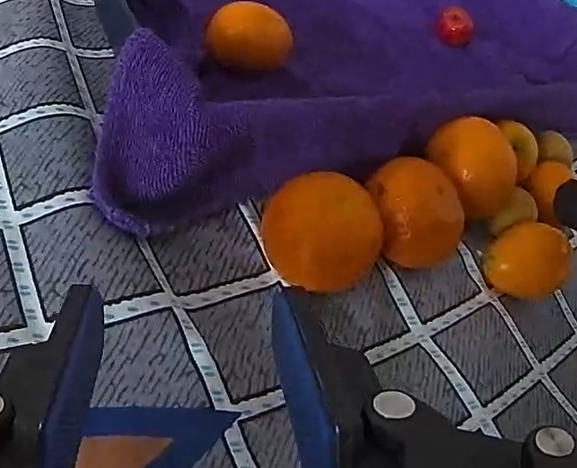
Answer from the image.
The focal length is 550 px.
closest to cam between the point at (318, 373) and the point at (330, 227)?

The point at (318, 373).

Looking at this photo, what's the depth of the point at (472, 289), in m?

0.215 m.

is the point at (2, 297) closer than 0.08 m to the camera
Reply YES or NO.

NO.

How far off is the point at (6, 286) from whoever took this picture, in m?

0.142 m.

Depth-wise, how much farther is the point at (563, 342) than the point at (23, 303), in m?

0.074 m.

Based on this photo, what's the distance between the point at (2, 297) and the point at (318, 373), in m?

0.098 m.

